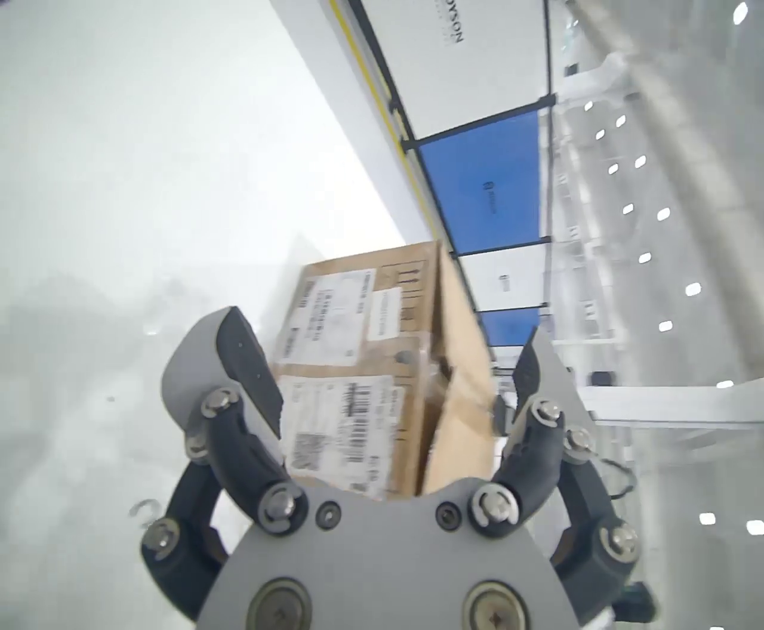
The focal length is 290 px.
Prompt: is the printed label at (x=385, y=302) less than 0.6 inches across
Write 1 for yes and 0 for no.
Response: 0

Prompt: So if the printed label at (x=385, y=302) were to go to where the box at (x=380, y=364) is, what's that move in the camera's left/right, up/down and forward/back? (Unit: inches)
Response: Left by 0.2 inches, down by 2.1 inches and back by 0.8 inches

